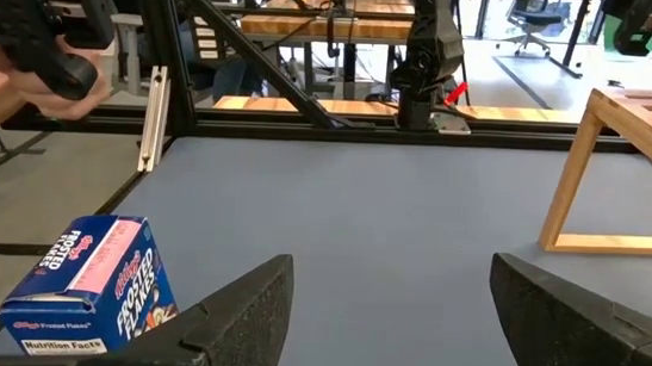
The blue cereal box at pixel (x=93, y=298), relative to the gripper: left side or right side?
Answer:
left
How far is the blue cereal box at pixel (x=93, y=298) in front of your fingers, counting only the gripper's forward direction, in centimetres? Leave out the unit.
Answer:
5.8
